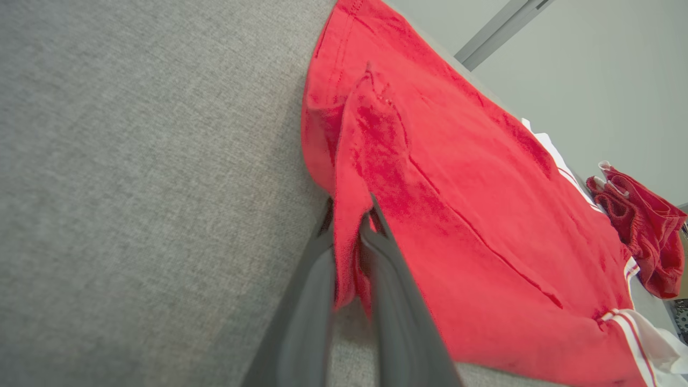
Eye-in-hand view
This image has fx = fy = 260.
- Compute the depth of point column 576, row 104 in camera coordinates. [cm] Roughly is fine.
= 63
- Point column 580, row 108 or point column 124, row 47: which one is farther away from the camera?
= point column 580, row 108
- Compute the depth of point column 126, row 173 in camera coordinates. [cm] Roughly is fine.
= 8
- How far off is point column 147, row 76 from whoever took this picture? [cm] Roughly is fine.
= 10
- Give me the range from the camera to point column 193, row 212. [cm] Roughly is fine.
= 9
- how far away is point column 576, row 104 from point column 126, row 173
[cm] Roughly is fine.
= 88
